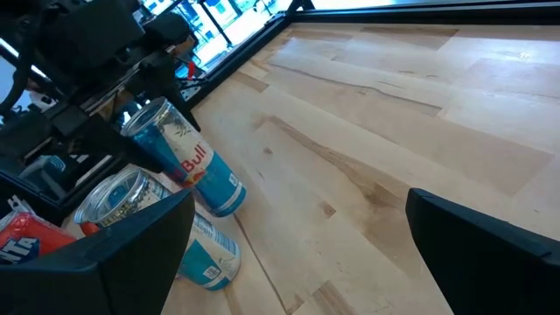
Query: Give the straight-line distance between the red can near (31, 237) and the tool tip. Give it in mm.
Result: Roughly 434 millimetres.
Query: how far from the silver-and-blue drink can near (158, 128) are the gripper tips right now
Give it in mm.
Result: I estimate 180 millimetres.
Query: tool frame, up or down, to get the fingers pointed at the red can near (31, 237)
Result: Move down.
